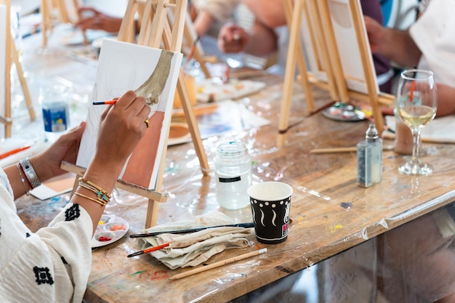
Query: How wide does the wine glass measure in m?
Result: 0.08 m
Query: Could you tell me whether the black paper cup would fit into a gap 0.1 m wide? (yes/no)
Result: yes
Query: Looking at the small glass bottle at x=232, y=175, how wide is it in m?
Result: 0.07 m
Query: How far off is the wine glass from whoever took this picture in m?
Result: 1.85 m
